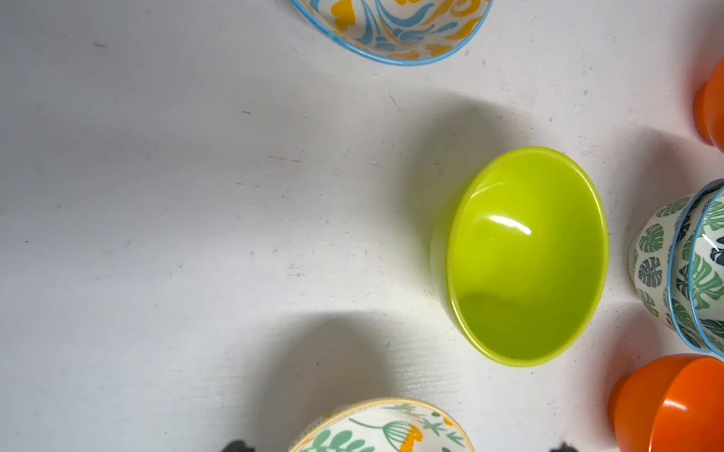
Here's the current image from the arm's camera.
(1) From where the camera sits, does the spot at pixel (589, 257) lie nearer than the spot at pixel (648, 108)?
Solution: Yes.
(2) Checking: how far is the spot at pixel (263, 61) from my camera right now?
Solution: The distance from the camera to the spot at pixel (263, 61) comes out to 20.8 cm.
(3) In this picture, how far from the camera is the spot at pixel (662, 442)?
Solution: The spot at pixel (662, 442) appears at a camera distance of 28.4 cm.
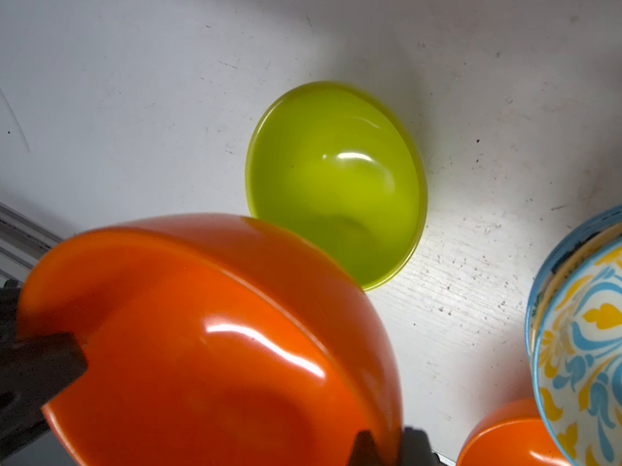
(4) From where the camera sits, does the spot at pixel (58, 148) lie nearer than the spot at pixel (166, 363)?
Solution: No.
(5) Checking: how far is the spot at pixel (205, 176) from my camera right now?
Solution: The distance from the camera to the spot at pixel (205, 176) comes out to 32.8 cm.
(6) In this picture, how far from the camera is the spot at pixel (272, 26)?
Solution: The spot at pixel (272, 26) appears at a camera distance of 26.6 cm.
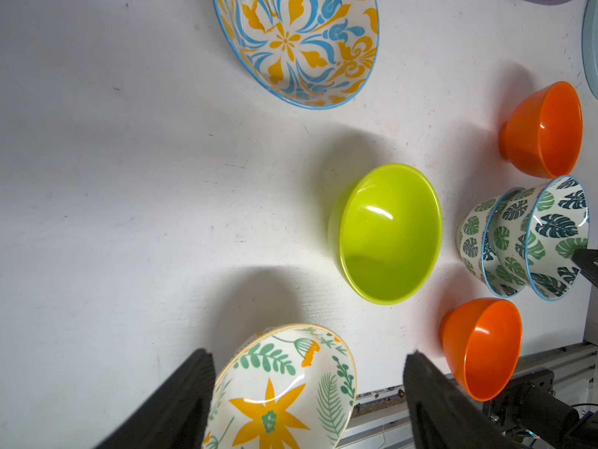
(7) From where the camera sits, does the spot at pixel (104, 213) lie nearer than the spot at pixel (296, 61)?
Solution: Yes.
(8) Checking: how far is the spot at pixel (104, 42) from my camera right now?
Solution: The distance from the camera to the spot at pixel (104, 42) comes out to 17.1 cm.
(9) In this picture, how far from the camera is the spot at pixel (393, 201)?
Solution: The spot at pixel (393, 201) appears at a camera distance of 23.8 cm.
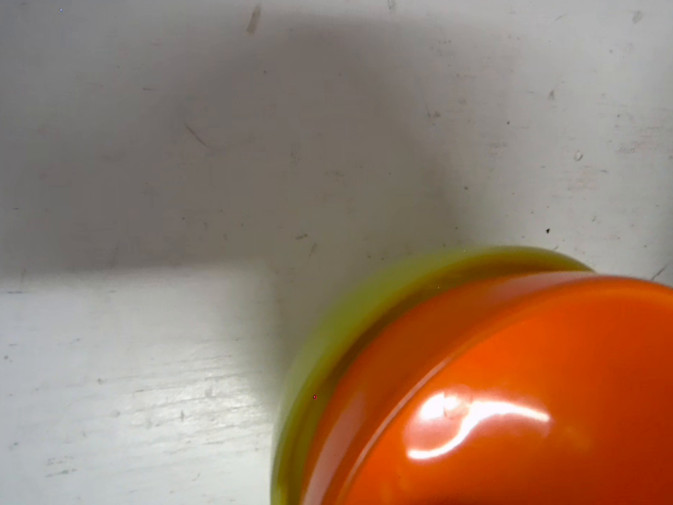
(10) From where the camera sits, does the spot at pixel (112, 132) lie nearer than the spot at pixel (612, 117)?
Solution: Yes.
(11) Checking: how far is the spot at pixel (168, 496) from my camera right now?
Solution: The distance from the camera to the spot at pixel (168, 496) comes out to 16.1 cm.
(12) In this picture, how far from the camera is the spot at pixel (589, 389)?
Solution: The spot at pixel (589, 389) appears at a camera distance of 12.9 cm.
